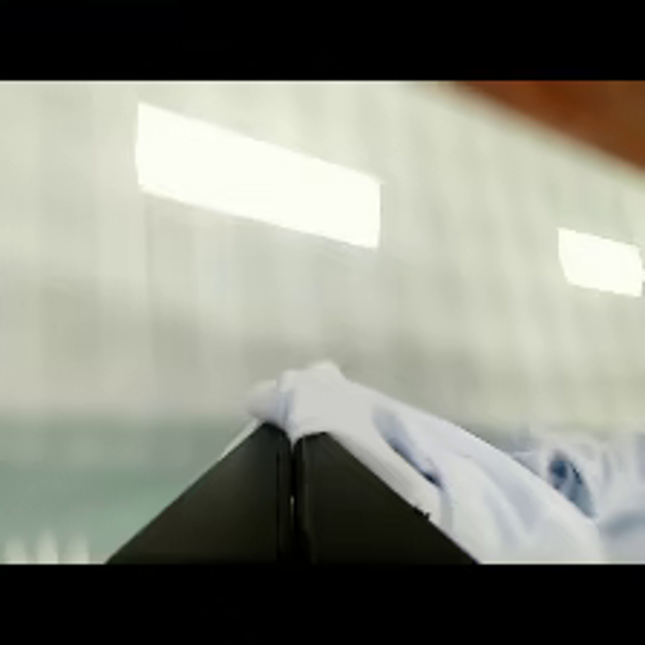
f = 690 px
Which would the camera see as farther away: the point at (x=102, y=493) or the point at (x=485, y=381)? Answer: point at (x=485, y=381)
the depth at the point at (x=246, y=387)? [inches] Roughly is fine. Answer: 21
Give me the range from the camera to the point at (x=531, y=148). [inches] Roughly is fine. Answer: 36
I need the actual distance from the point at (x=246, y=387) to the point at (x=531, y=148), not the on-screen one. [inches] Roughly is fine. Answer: 23
